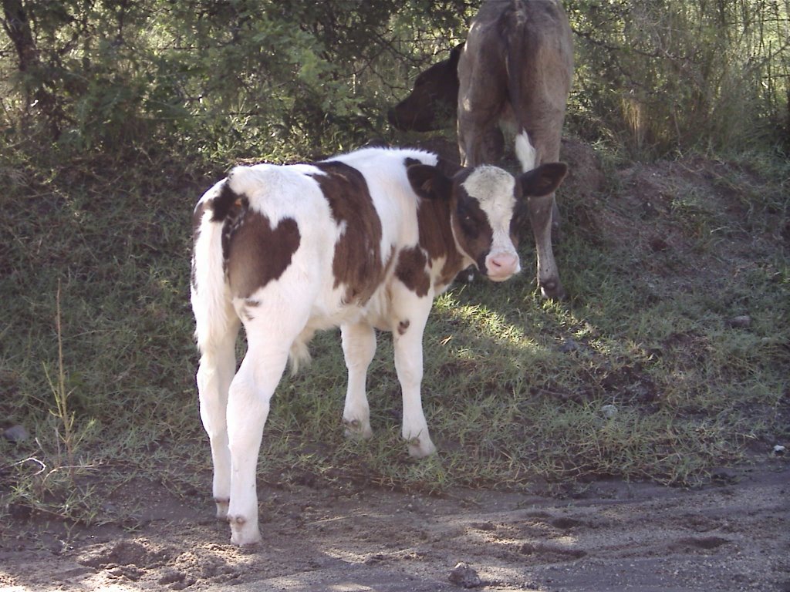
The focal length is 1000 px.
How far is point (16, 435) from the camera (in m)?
5.676
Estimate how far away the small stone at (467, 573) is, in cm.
409.4
